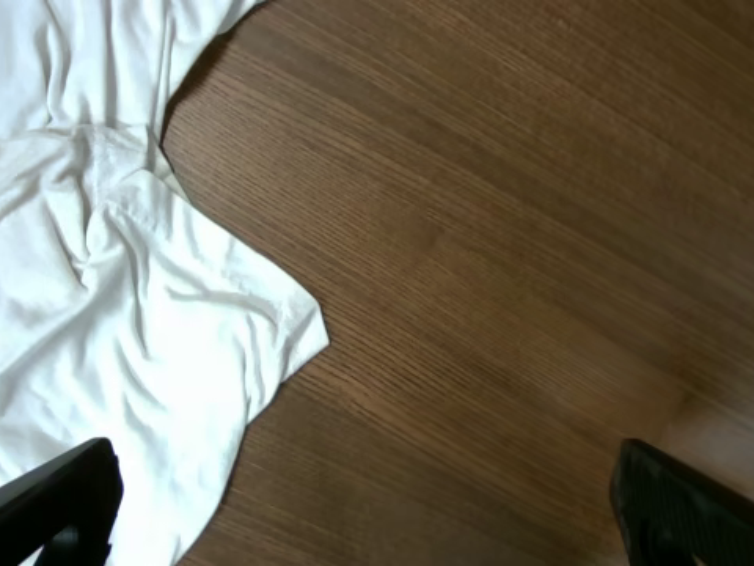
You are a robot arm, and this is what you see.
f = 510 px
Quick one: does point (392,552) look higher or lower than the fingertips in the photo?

lower

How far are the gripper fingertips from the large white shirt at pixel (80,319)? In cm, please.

17.3

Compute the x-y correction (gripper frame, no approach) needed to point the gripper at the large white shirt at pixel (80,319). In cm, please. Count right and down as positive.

[-12.3, 3.7]

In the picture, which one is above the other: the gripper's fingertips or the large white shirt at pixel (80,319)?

the large white shirt at pixel (80,319)

